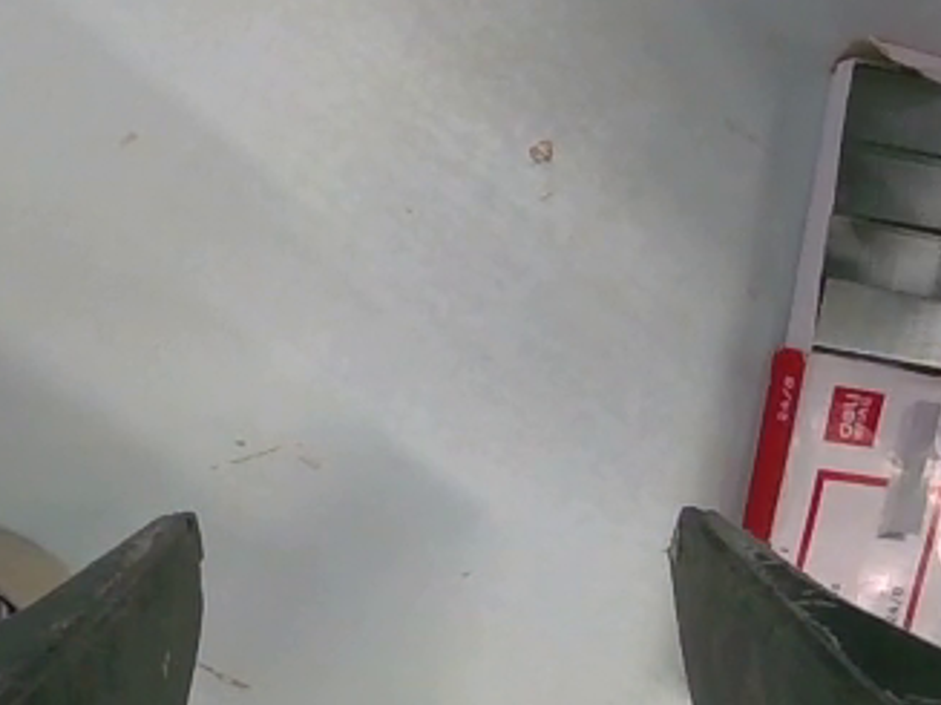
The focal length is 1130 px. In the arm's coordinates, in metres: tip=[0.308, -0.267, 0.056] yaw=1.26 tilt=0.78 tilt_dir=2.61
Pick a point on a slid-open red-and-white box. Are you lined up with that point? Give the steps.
Slid-open red-and-white box: at (933, 142)
Where the gripper would land if lowered straight down: (386, 466)
Offset right in the picture ≈ 0.100 m
Offset up in the picture ≈ 0.055 m
Picture right, in the arm's axes = (cos(yaw), sin(yaw)) = (cos(1.26), sin(1.26)) = (0.306, 0.952)
Picture up, in the arm's axes = (-sin(yaw), cos(yaw)) = (-0.952, 0.306)
Move = offset right × picture right + offset up × picture up = 0.100 × (0.306, 0.952) + 0.055 × (-0.952, 0.306) = (-0.022, 0.112) m
Target = tip + move = (0.308, -0.267) + (-0.022, 0.112) = (0.286, -0.155) m
Distance to move = √((-0.022)² + 0.112²) = 0.114 m
Lined up (within 0.02 m)? 0.114 ≥ 0.02, so no
